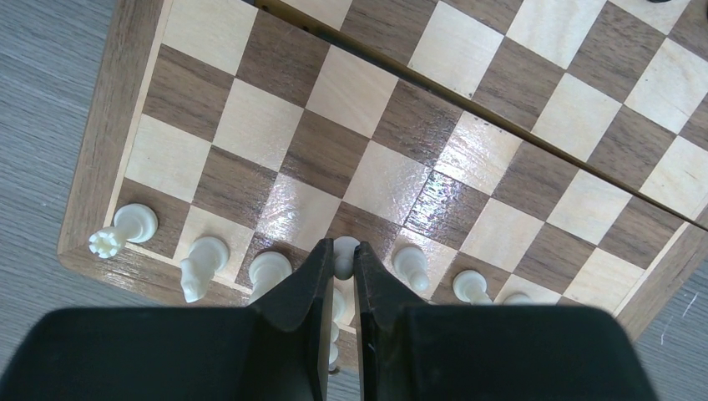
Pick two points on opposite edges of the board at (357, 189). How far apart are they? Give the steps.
True size ~ 28.9 cm
Edge pixels: (87, 124), (692, 271)
Size in the image = sqrt((692 - 87)**2 + (271 - 124)**2) = 623 px
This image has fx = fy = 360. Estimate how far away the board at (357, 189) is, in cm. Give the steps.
Depth = focal length * true size / size in the image = 360 * 28.9 / 623 = 16.7 cm
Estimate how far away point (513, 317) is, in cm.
3.3
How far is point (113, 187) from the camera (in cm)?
15.8
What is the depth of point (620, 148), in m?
0.159
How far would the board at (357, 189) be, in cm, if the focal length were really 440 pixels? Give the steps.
Depth = focal length * true size / size in the image = 440 * 28.9 / 623 = 20.4 cm
